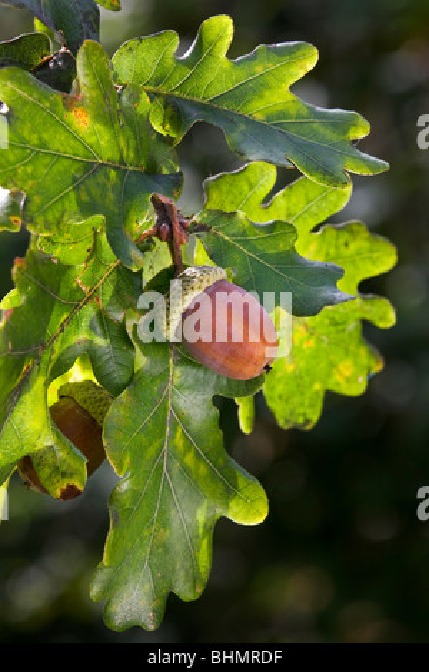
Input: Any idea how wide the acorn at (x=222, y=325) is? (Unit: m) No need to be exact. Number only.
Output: 0.02
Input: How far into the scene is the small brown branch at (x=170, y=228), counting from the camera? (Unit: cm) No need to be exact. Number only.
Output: 31
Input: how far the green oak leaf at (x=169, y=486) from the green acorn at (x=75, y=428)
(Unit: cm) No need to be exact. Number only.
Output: 3
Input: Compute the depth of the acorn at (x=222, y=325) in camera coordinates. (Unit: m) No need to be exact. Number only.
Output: 0.31
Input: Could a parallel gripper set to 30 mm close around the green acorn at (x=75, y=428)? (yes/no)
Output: Yes.
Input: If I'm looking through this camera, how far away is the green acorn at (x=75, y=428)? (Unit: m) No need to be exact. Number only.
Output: 0.33
